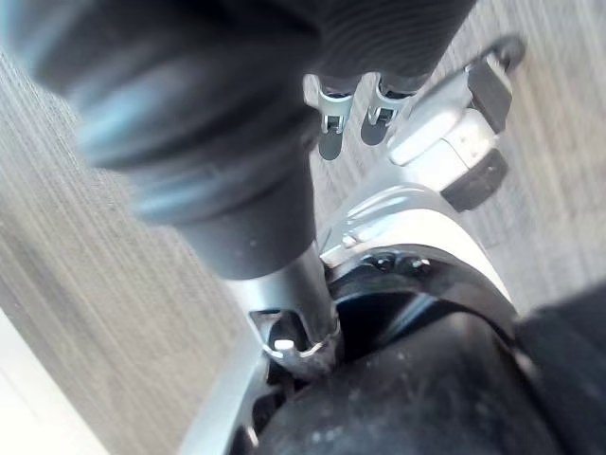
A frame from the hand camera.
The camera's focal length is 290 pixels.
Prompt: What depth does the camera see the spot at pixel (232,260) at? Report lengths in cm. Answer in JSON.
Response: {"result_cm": 6.7}

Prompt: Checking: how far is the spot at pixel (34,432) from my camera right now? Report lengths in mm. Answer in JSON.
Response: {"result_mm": 760}

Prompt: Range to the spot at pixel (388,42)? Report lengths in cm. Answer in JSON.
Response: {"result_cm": 8.1}

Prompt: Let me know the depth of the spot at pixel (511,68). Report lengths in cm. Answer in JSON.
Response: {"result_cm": 44.2}

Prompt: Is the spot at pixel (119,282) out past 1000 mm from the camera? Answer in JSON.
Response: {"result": false}

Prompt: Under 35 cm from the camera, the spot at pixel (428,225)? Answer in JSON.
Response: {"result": true}

